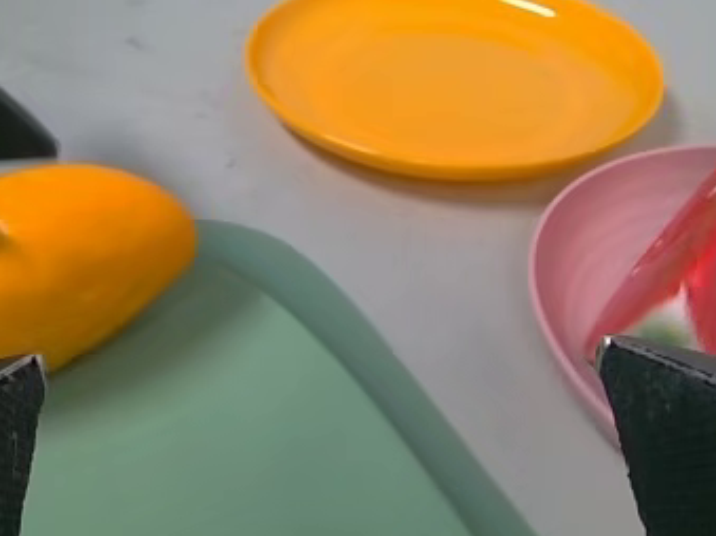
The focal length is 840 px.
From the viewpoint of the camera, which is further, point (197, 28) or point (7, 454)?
point (197, 28)

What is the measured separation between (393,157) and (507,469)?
0.471ft

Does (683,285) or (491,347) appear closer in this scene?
(683,285)

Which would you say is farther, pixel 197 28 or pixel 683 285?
pixel 197 28

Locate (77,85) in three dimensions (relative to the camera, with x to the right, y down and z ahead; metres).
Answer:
(-0.139, -0.091, 0.404)

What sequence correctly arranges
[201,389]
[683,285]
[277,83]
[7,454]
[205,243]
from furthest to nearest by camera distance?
[277,83] > [205,243] > [201,389] > [683,285] > [7,454]

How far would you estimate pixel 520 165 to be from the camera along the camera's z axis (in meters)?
0.340

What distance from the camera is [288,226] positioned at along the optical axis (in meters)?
0.330

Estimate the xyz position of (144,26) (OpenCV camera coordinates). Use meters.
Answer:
(-0.118, -0.134, 0.457)

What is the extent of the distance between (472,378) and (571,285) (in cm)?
5.4

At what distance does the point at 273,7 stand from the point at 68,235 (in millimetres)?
257

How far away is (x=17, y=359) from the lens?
0.090 meters

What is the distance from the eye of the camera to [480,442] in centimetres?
25.6

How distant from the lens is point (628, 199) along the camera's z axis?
1.110 ft

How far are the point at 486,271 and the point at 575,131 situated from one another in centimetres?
10.4

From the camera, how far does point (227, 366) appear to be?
267mm

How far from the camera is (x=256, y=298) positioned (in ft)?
0.961

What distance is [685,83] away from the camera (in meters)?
0.439

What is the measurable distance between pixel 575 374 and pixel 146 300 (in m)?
0.134

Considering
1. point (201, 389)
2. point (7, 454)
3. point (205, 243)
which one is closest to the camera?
point (7, 454)

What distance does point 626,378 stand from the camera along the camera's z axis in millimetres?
101

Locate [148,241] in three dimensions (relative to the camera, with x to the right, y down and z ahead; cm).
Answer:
(-6.4, -0.8, 25.0)

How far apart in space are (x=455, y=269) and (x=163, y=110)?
16.6 centimetres
